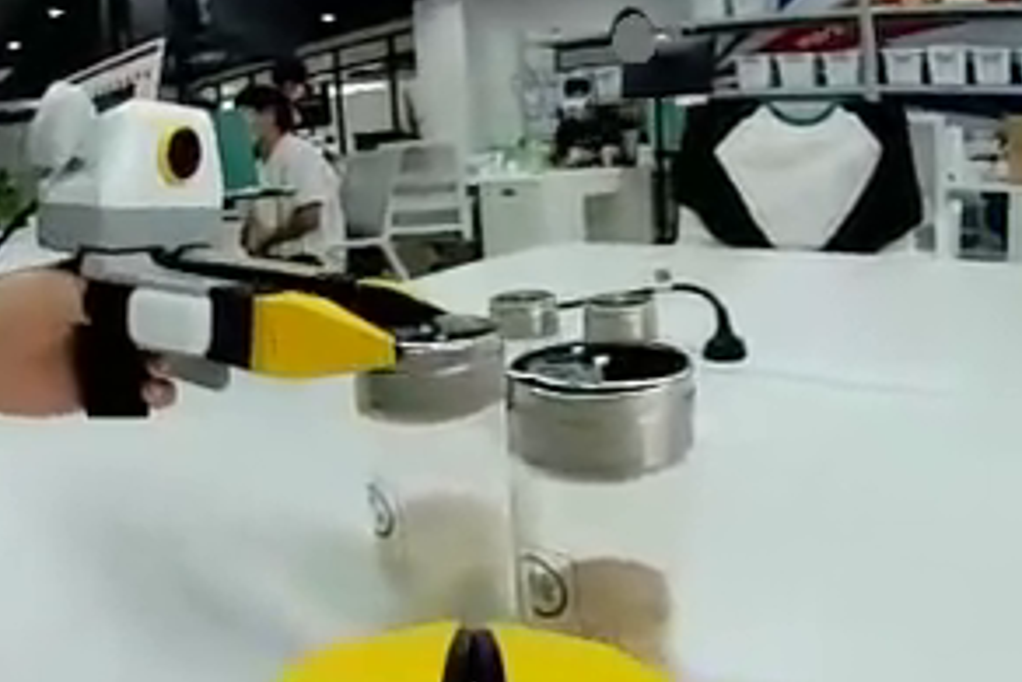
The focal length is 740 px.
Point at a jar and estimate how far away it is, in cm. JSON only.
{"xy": [600, 414], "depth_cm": 18.7}
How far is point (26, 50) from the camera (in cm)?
456.9
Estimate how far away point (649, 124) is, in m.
4.15
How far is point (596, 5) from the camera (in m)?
5.08
